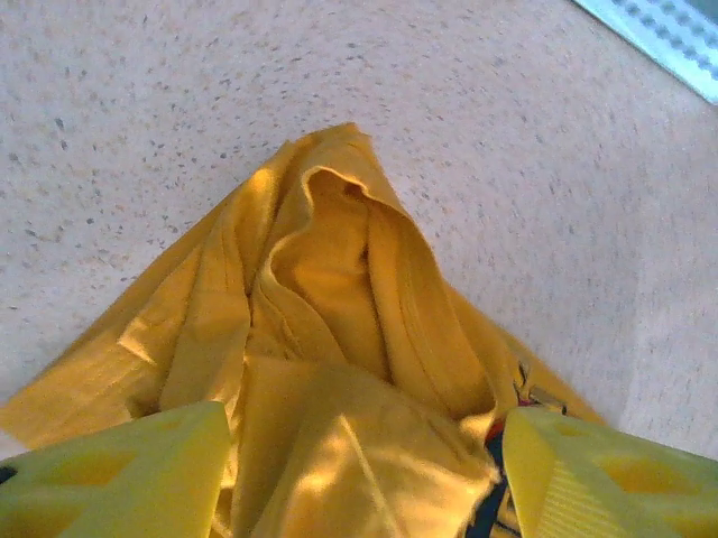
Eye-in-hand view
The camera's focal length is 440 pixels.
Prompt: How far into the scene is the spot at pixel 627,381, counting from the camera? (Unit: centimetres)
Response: 29.7

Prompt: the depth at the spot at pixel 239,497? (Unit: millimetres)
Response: 171

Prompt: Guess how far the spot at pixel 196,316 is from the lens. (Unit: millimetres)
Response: 198

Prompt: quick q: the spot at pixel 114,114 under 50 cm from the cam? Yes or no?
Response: yes

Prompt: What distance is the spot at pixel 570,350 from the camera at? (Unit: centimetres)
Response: 28.7

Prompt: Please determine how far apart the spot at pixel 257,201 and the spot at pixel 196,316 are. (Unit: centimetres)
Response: 6.0

